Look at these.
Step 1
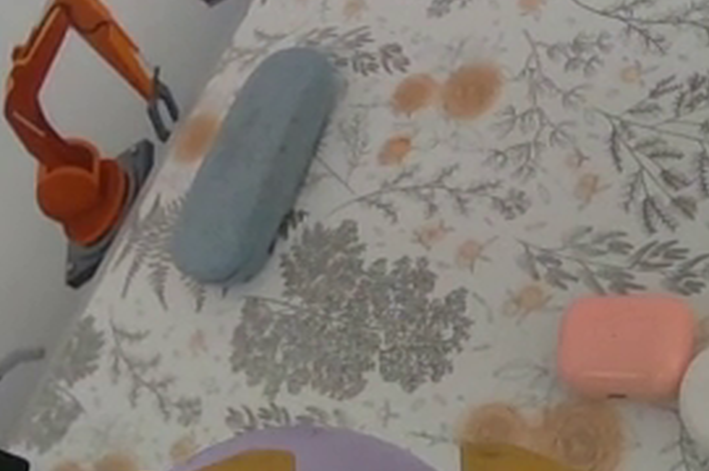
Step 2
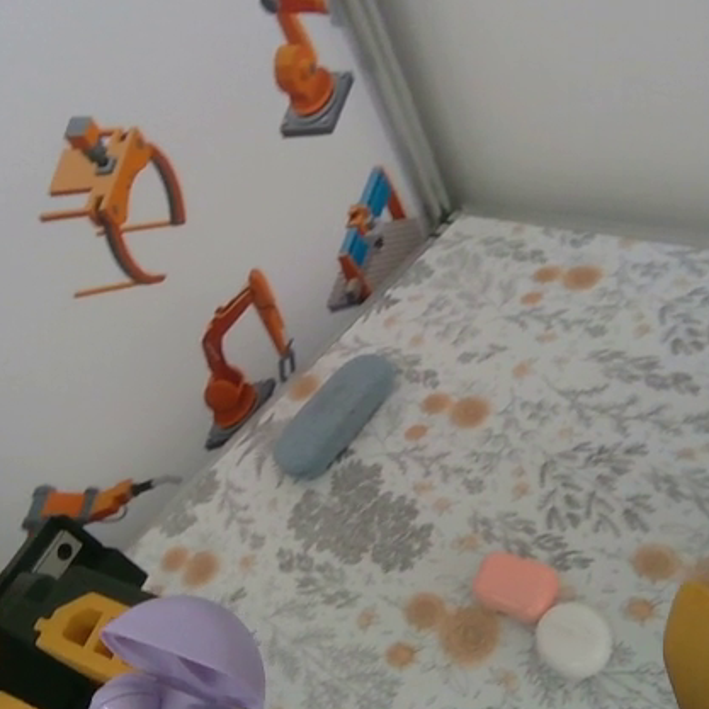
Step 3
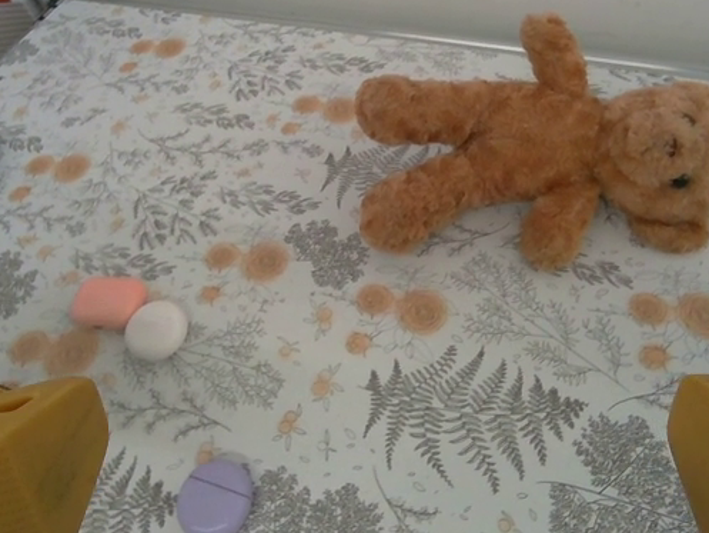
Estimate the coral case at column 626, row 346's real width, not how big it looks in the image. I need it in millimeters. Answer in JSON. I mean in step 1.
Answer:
{"result_mm": 42}
